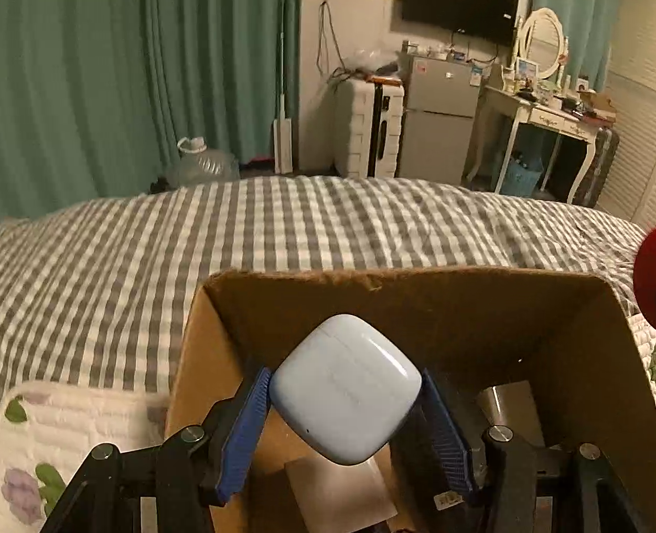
Which is further into the scene, the open cardboard box at (x=409, y=293) or the pale blue earbud case at (x=345, y=395)? Reply in plain English.
The open cardboard box is farther.
Which is further into the scene, the surface at (x=374, y=27) or the grey checked bedspread at (x=304, y=225)? Reply in plain English.
The surface at (x=374, y=27) is farther.
Which is further into the scene, the surface at (x=432, y=331) or the surface at (x=447, y=208)? Reply in plain English.
The surface at (x=447, y=208) is farther.
Which is further into the scene, the surface at (x=342, y=433) or the surface at (x=475, y=156)? Reply in plain English.
The surface at (x=475, y=156) is farther.
Which is further into the scene, the surface at (x=542, y=156) or the surface at (x=336, y=277)? Reply in plain English.
The surface at (x=542, y=156) is farther.
How far apart are the pale blue earbud case at (x=345, y=395) and the surface at (x=475, y=156) in real space, point to point? Reply in plain English.
About 2185 mm apart.
